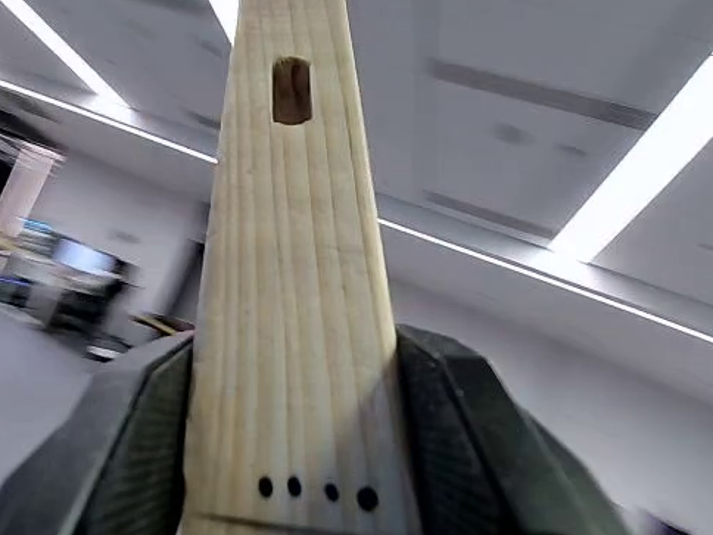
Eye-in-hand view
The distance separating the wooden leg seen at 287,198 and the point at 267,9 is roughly 7 cm.
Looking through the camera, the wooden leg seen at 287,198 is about 10 cm away.
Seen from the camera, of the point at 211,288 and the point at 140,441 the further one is the point at 211,288.
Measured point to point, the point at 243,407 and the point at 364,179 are 6 cm apart.
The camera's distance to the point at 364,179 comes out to 11 cm.
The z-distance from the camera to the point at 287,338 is 9 cm.
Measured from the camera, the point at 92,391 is 7 cm away.
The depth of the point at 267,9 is 13 cm.
